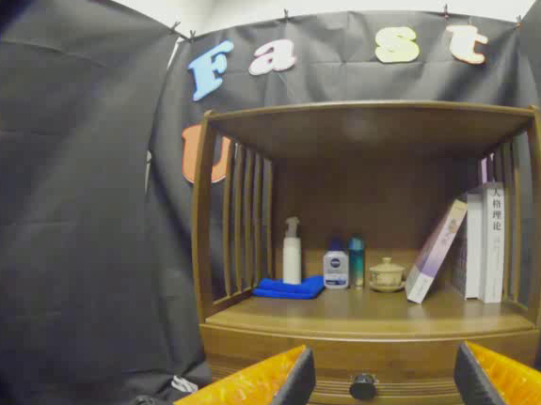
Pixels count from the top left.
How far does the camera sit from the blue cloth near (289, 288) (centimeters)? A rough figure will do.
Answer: 62cm
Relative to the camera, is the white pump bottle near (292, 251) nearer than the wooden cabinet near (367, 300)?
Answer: No
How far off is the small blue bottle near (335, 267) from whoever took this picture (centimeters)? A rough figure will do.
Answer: 68cm
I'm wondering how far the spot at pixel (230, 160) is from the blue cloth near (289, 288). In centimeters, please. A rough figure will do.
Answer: 32cm
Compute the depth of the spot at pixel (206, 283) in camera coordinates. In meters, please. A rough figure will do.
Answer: 0.47m
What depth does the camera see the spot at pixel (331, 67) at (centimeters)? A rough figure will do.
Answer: 117cm
